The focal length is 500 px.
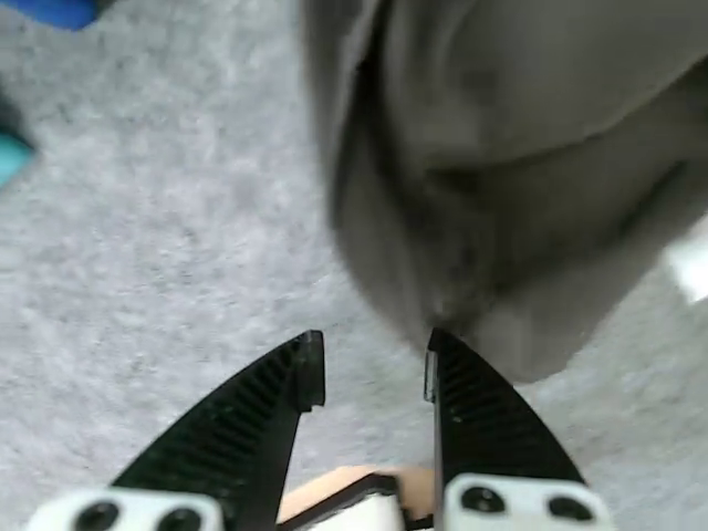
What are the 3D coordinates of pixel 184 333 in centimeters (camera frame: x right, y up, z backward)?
(-4.9, -2.3, -15.5)

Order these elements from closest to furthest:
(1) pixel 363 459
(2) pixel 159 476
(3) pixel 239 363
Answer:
(2) pixel 159 476 → (3) pixel 239 363 → (1) pixel 363 459

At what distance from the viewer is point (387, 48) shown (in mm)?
110

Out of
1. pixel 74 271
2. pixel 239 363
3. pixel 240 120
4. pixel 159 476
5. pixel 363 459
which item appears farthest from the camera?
pixel 363 459

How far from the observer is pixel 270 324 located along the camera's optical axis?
155 millimetres

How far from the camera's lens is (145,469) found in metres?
0.083

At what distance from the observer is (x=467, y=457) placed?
0.277ft

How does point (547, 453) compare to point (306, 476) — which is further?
point (306, 476)

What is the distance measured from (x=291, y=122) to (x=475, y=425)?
0.077 metres

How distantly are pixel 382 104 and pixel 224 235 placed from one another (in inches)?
2.12

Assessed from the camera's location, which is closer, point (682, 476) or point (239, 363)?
point (239, 363)

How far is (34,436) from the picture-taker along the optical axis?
0.181 m

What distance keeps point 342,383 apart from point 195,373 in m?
0.049

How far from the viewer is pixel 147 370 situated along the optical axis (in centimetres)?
16.4

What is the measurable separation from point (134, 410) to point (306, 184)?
0.349 ft

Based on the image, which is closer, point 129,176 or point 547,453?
point 547,453

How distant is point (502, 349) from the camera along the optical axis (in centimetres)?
15.6

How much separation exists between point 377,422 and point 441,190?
0.096m

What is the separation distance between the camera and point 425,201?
0.133 metres

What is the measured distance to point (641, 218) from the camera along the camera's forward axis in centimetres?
13.9

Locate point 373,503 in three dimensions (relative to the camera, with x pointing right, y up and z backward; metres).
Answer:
(0.012, -0.100, -0.208)

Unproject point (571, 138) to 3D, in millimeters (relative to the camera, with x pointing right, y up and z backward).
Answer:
(54, 28, -119)
